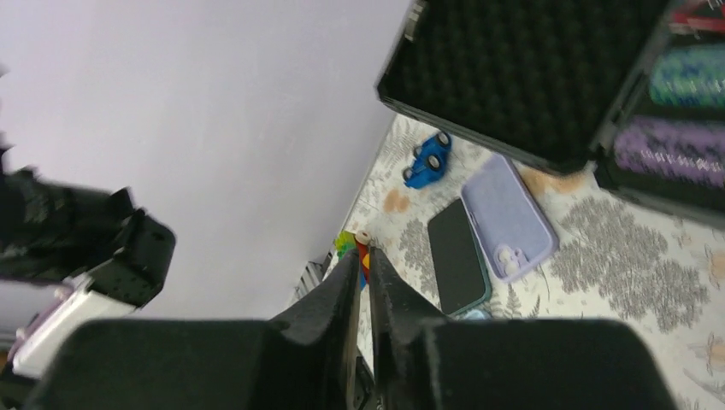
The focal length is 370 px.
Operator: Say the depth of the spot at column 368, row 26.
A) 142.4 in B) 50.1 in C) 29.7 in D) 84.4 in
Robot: C
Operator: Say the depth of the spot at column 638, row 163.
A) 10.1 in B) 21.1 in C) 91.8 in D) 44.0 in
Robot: A
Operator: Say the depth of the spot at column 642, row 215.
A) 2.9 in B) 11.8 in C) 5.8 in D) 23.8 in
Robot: B
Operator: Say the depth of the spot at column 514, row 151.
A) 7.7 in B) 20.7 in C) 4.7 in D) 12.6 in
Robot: D
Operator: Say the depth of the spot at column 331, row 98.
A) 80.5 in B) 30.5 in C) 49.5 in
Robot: B
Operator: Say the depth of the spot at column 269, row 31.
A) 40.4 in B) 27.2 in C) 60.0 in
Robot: B
